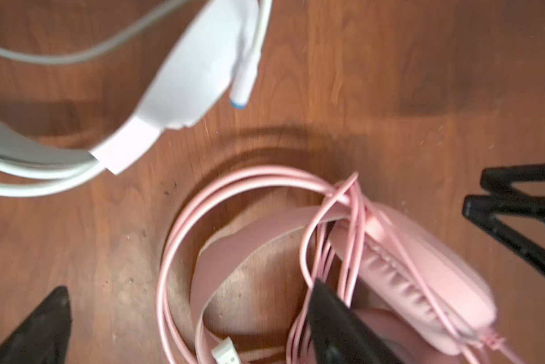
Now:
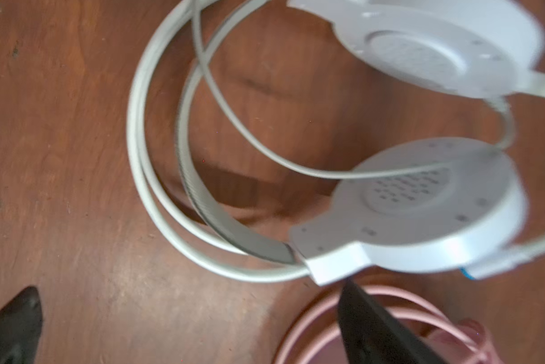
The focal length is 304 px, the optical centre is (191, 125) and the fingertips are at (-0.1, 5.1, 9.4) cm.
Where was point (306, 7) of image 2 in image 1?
out of view
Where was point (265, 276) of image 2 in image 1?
[63, 183]
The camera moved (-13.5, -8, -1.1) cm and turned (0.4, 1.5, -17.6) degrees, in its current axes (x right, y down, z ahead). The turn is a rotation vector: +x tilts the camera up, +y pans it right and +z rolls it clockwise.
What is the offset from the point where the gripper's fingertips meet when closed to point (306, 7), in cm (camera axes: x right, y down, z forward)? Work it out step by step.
Same point in image 1: out of view, so can't triangulate
Depth by eye: about 18.3 cm
Right of the camera: about 7.0 cm
Down from the camera: about -6.7 cm
Offset = (right, down, depth) - fingertips = (7.0, -6.7, 18.3) - (-0.1, 5.1, 9.4) = (7.1, -11.8, 8.9) cm
Between the fingers? no
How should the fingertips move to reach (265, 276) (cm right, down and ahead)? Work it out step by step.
Same point in image 1: (63, 183)
Lens distortion: small
Corrected for the turn = (63, 183) rotated by (-0.4, -1.5, 17.6) degrees = (41, 143)
Disparity in x = 41 - 265 = -224 px
Pixels from centre = 41 - 191 = -150 px
Depth = (focal length * move right - pixels from centre * move ahead) / disparity = (304 * (-13.5) - (-150) * (-1.1)) / (-224) = (-4104 - 165) / (-224) = -4269 / (-224) = 19.1 cm
Right of the camera: about 4.6 cm
Down from the camera: about 8.8 cm
Offset = (right, down, depth) - fingertips = (4.6, 8.8, 19.1) - (-0.1, 5.1, 9.4) = (4.7, 3.7, 9.7) cm
Between the fingers? no
